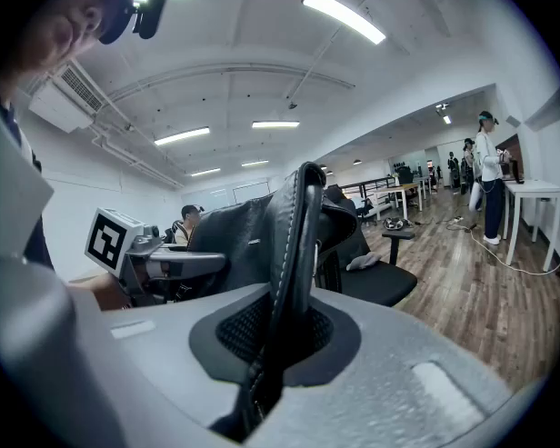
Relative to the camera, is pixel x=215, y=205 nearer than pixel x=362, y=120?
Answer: nope
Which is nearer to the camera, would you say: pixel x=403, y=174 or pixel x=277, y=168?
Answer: pixel x=403, y=174
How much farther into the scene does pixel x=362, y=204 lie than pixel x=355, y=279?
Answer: 1.9 metres
